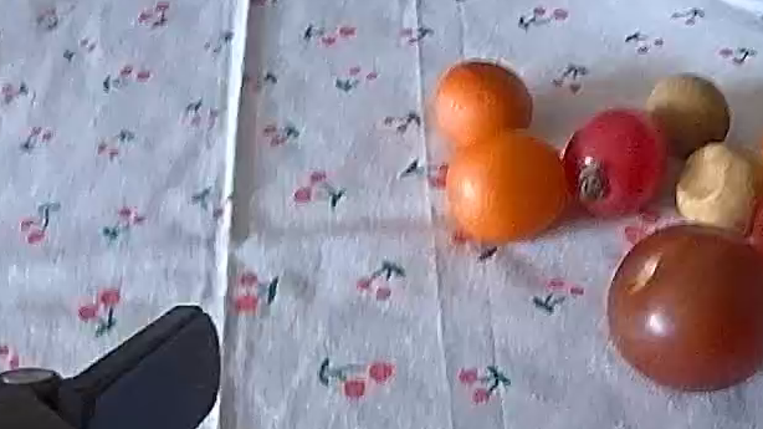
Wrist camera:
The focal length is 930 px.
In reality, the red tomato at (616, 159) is 30 mm wide.
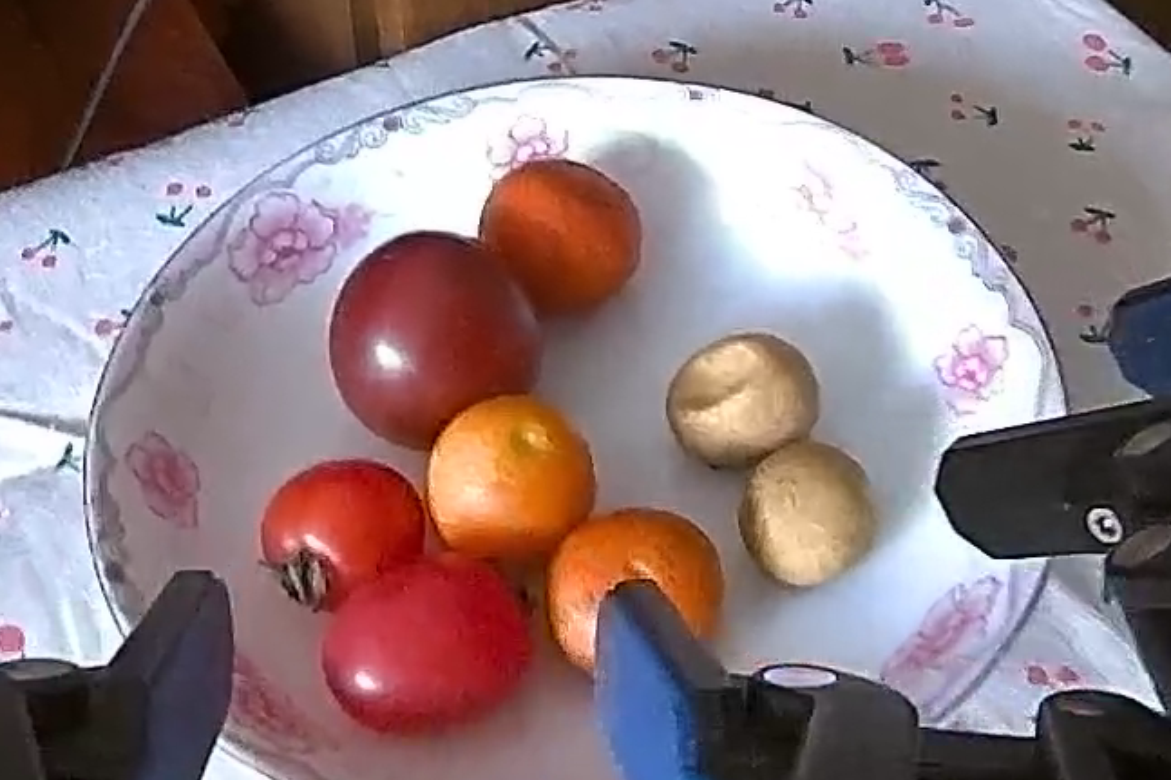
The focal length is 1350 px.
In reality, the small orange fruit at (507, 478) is 29 mm wide.
